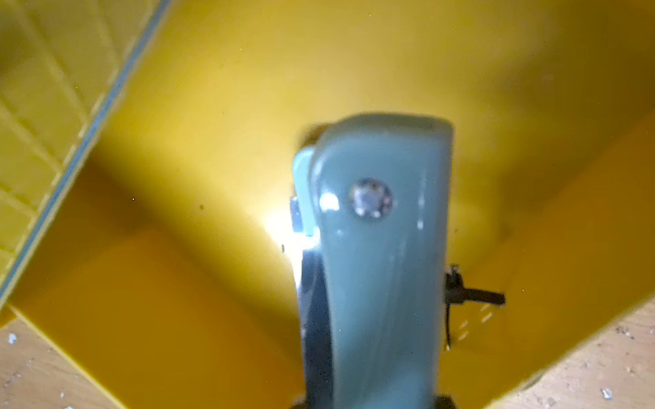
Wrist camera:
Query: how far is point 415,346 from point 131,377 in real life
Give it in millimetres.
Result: 118 millimetres
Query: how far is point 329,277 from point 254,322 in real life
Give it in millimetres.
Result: 137 millimetres
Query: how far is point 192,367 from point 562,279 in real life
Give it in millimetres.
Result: 130 millimetres
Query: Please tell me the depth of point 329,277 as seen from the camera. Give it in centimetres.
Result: 7.4 centimetres
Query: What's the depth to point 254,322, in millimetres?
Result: 202 millimetres
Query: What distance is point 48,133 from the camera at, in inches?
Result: 3.6 inches
